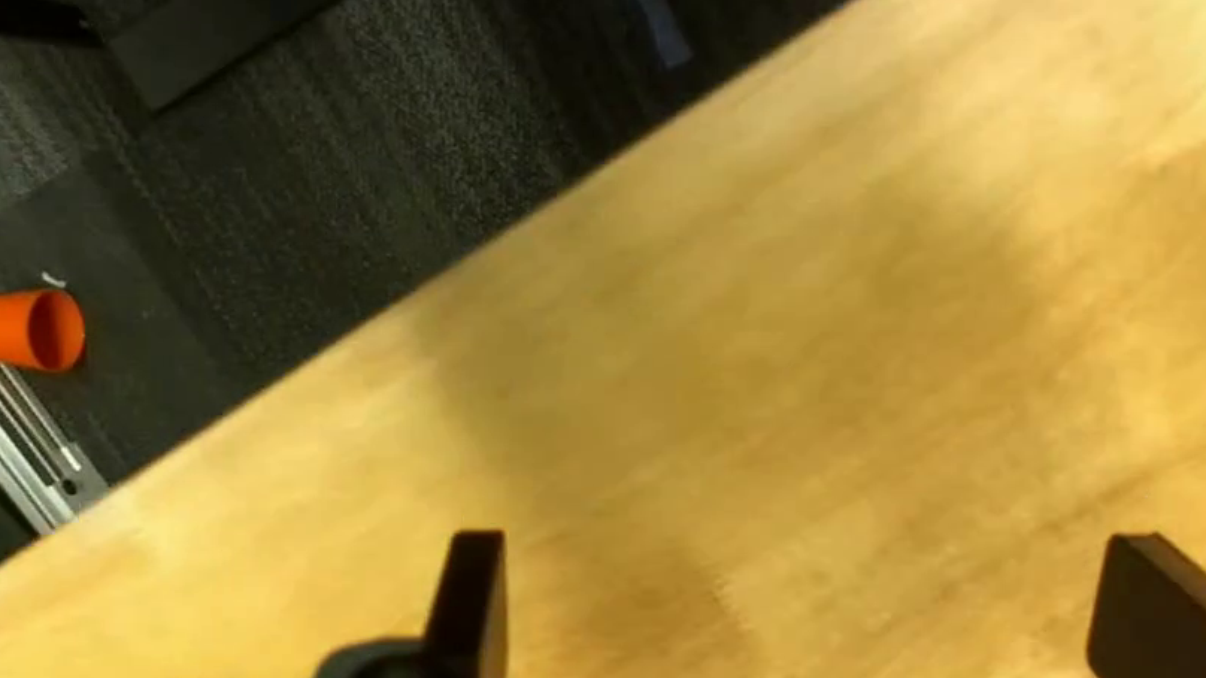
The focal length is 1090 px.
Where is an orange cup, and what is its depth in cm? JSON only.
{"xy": [23, 329], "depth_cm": 112.1}
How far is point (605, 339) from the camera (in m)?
0.283
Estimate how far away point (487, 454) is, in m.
0.295
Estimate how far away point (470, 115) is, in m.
1.097
